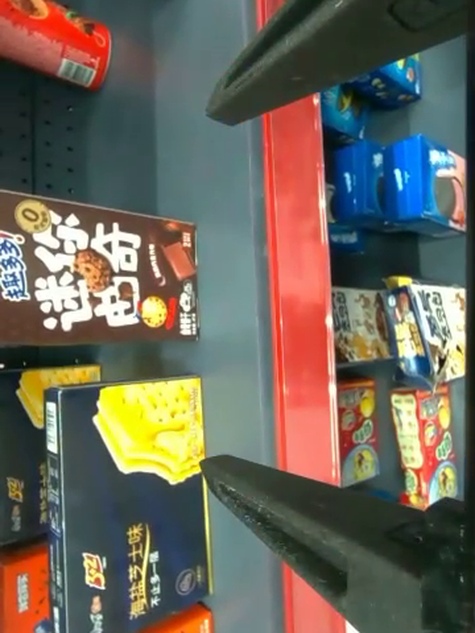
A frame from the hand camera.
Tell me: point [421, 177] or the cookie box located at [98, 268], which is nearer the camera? the cookie box located at [98, 268]
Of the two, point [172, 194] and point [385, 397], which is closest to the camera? point [172, 194]
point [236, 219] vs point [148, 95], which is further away point [148, 95]
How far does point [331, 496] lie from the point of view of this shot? 10 centimetres
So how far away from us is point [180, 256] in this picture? 32 centimetres
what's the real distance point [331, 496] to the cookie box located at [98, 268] 23 centimetres
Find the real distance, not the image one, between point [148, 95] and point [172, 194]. 11 centimetres
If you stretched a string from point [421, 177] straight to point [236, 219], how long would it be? 30 centimetres
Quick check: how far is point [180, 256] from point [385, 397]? 42 centimetres
